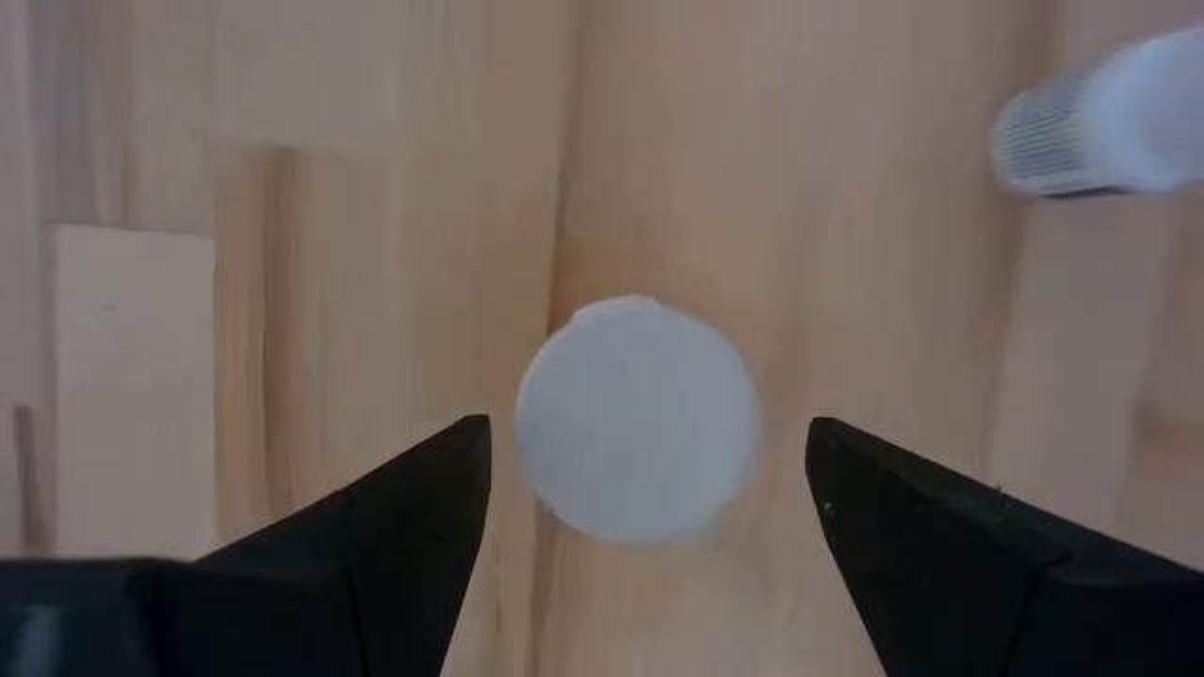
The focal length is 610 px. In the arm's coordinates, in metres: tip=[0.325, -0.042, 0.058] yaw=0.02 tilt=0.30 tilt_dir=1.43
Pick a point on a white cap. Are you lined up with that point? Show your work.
White cap: pixel (636, 425)
Going straight down, the gripper lands at: (661, 450)
Gap right in the picture ≈ -0.005 m
Gap up in the picture ≈ 0.004 m
Picture right, in the arm's axes = (cos(yaw), sin(yaw)) = (cos(0.02), sin(0.02)) = (1.000, 0.020)
Picture up, in the arm's axes = (-sin(yaw), cos(yaw)) = (-0.020, 1.000)
Move = gap right × picture right + gap up × picture up = -0.005 × (1.000, 0.020) + 0.004 × (-0.020, 1.000) = (-0.005, 0.004) m
Target = tip + move = (0.325, -0.042) + (-0.005, 0.004) = (0.320, -0.038) m
Length of the move = √((-0.005)² + 0.004²) = 0.006 m
Lined up (within 0.02 m)? 0.006 < 0.02, so yes
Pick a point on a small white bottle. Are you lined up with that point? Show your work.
Small white bottle: pixel (1097, 132)
Going straight down, the gripper lands at: (661, 450)
Gap right in the picture ≈ 0.107 m
Gap up in the picture ≈ 0.066 m
Picture right, in the arm's axes = (cos(yaw), sin(yaw)) = (cos(0.02), sin(0.02)) = (1.000, 0.020)
Picture up, in the arm's axes = (-sin(yaw), cos(yaw)) = (-0.020, 1.000)
Move = gap right × picture right + gap up × picture up = 0.107 × (1.000, 0.020) + 0.066 × (-0.020, 1.000) = (0.106, 0.068) m
Target = tip + move = (0.325, -0.042) + (0.106, 0.068) = (0.431, 0.026) m
Length of the move = √(0.106² + 0.068²) = 0.126 m
Lined up (within 0.02 m)? 0.126 ≥ 0.02, so no
